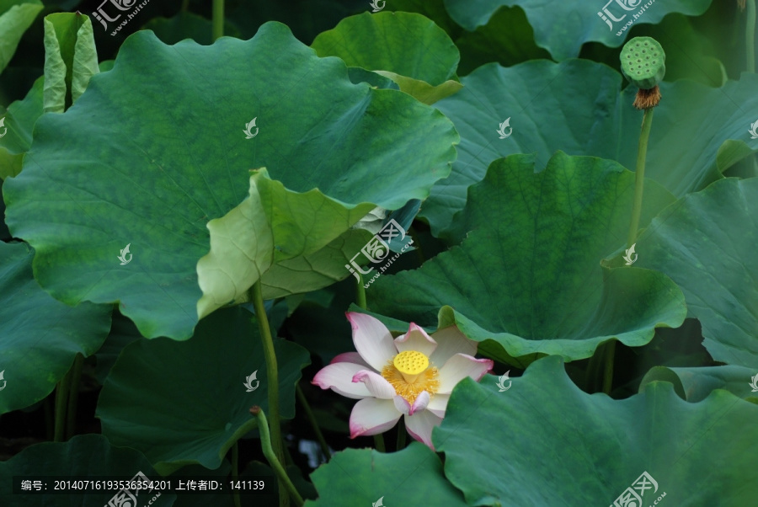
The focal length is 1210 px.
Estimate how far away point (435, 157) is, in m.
1.369
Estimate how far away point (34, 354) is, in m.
1.414
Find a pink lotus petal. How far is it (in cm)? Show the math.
Position in the image: (461, 370)
Edges: (440, 380), (491, 360)
Apparent size = √((491 - 440)² + (380 - 360)²) = 55 px
Actual size ≈ 6.2 cm
Depth = focal length × actual size / apparent size = 1210 × 6.2 / 55 = 136.4 cm
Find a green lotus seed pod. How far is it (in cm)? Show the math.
Position in the image: (643, 62)
Edges: (637, 37), (649, 88)
Apparent size = √((649 - 637)² + (88 - 37)²) = 52 px
Actual size ≈ 5.6 cm
Depth = focal length × actual size / apparent size = 1210 × 5.6 / 52 = 130.3 cm
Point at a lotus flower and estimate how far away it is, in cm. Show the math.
Position in the image: (400, 376)
Edges: (312, 382), (491, 364)
Apparent size = √((491 - 312)² + (382 - 364)²) = 180 px
Actual size ≈ 20.2 cm
Depth = focal length × actual size / apparent size = 1210 × 20.2 / 180 = 135.8 cm
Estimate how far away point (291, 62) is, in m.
1.506
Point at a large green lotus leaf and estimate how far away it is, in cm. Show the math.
Position in the image: (541, 265)
Edges: (366, 293), (672, 200)
Apparent size = √((672 - 366)² + (293 - 200)²) = 320 px
Actual size ≈ 39.8 cm
Depth = focal length × actual size / apparent size = 1210 × 39.8 / 320 = 150.5 cm
